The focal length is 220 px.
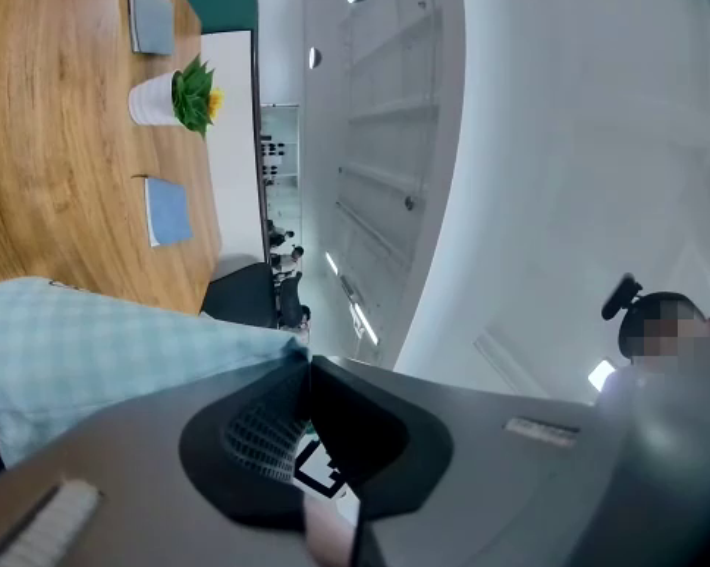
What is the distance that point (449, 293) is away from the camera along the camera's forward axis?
2068mm

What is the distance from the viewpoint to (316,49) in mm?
3137

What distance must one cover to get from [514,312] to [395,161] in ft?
9.20

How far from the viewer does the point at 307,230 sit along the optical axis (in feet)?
19.77

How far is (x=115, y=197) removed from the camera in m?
0.20

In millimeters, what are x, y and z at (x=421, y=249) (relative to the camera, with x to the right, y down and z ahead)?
(549, -265, 1799)

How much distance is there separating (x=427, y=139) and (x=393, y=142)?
88.1 centimetres

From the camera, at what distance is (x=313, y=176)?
518.5cm

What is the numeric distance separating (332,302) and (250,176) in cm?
547.5

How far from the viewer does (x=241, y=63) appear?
514mm

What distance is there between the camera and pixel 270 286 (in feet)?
3.65

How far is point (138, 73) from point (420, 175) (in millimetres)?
3263

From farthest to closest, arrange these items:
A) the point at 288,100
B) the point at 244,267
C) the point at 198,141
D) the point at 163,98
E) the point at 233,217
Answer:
1. the point at 288,100
2. the point at 244,267
3. the point at 233,217
4. the point at 198,141
5. the point at 163,98

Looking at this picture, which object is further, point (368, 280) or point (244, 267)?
point (368, 280)

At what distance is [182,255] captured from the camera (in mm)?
485

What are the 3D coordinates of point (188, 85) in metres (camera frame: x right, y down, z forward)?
(-0.276, -0.336, 0.215)

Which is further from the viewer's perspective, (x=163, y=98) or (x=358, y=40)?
(x=358, y=40)

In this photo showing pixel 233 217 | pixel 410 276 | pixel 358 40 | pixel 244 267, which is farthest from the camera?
pixel 358 40

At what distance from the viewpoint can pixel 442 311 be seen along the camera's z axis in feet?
7.21

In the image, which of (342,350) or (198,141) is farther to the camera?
(342,350)

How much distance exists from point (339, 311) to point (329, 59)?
628.0cm

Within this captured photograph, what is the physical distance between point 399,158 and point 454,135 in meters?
2.33

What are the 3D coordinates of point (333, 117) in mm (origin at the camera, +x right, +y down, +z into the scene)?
(-372, -3917, 4336)
